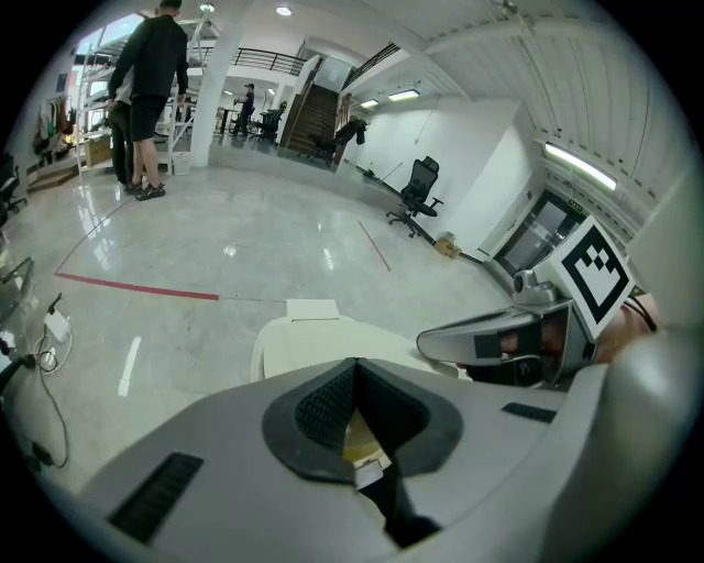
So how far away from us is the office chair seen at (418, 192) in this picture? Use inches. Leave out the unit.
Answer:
90.8
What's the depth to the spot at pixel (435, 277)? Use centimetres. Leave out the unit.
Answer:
164.2
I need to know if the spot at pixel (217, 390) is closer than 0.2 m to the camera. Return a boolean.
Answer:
False
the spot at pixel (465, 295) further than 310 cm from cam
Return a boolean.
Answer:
False
